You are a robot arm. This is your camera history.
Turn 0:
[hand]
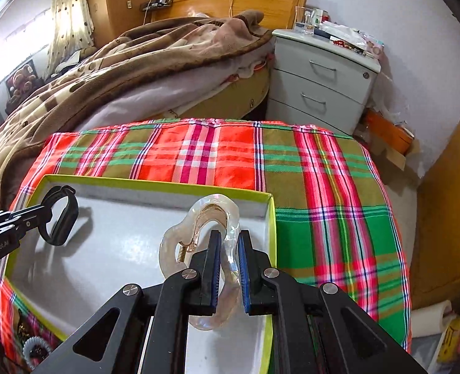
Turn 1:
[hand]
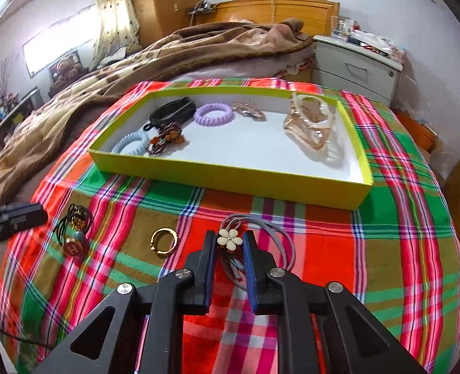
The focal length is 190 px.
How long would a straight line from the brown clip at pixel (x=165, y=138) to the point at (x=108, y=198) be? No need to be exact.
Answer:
Around 9 centimetres, point to point.
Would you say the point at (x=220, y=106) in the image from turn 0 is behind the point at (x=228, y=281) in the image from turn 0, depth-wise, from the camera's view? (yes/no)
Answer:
yes
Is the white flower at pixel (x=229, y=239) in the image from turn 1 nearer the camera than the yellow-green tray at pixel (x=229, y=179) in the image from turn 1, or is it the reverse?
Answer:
The white flower is closer to the camera.
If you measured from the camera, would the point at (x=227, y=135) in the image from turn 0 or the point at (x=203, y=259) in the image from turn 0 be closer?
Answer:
Going with the point at (x=203, y=259) in the image from turn 0.
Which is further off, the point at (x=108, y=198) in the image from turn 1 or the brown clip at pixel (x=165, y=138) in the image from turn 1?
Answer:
The brown clip at pixel (x=165, y=138) in the image from turn 1, it's more distant.
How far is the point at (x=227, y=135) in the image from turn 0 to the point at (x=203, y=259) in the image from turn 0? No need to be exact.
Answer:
They're about 17 centimetres apart.
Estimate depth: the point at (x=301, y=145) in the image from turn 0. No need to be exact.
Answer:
It's roughly 22 centimetres from the lens.
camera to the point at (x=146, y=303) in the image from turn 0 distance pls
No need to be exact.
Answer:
6 centimetres from the camera.
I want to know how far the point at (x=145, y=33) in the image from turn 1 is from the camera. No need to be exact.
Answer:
149 centimetres.
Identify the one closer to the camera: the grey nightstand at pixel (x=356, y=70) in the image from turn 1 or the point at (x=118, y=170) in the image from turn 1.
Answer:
The point at (x=118, y=170) in the image from turn 1.
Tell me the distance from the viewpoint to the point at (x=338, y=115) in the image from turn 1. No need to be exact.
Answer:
That's 20 centimetres.
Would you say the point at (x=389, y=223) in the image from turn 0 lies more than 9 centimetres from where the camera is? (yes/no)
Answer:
yes
